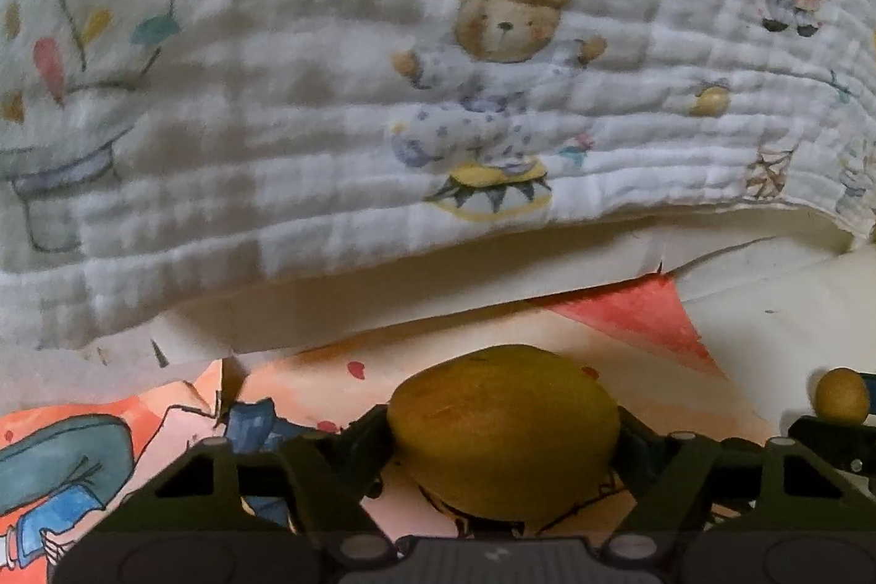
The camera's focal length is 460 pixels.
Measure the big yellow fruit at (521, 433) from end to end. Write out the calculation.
True size ≈ 6.6 cm
Edges: (392, 433), (618, 433)
Apparent size = 618 - 392 = 226 px
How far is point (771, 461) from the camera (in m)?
0.08
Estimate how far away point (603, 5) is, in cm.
10.2
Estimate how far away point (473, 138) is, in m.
0.11
